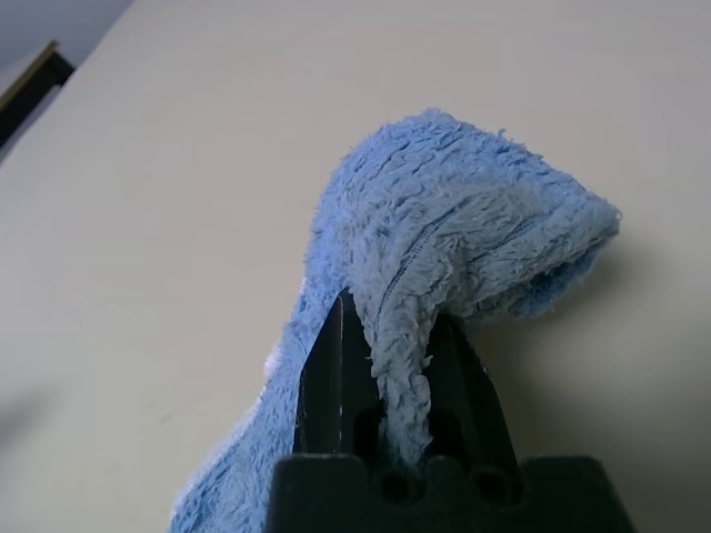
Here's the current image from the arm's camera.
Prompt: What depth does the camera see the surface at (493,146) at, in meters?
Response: About 0.114m.

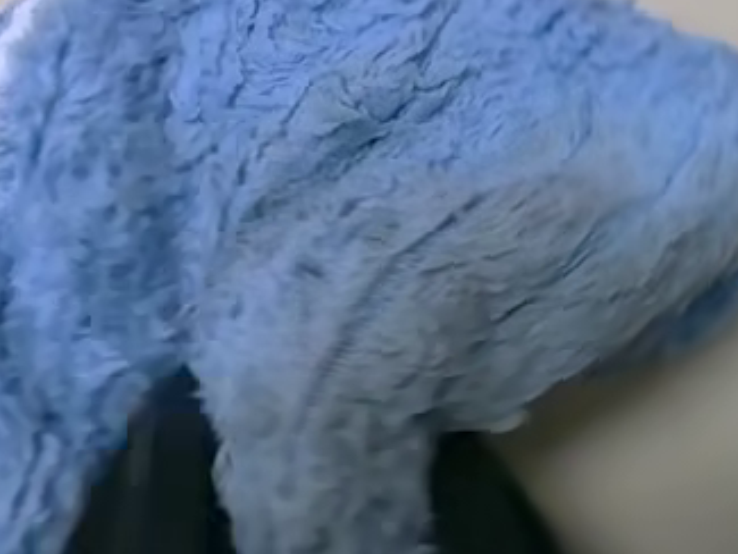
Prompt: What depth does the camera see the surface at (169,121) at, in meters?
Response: About 0.116m.

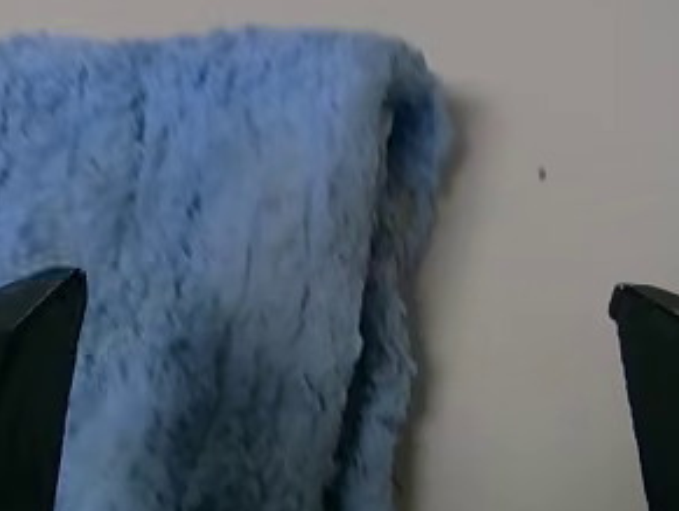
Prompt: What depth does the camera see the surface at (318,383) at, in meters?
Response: About 0.145m.

